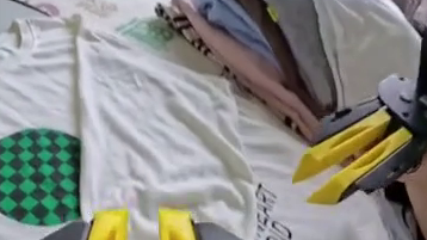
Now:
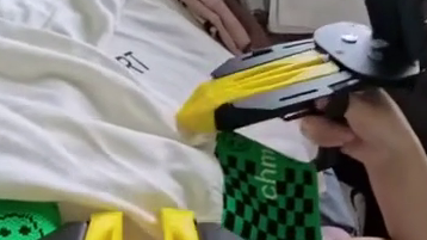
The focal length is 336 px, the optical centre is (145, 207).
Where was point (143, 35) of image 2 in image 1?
[262, 161]
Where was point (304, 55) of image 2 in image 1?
moved
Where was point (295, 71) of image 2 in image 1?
moved
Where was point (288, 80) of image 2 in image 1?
moved
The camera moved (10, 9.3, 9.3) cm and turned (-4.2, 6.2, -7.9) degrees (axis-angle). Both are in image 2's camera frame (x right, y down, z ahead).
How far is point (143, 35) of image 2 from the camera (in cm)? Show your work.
Same point in image 1: (262, 161)
Lens distortion: too large to triangulate
Estimated depth: about 28.1 cm
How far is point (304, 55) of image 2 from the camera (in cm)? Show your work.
Same point in image 1: it moved, so can't triangulate
Estimated depth: about 19.4 cm
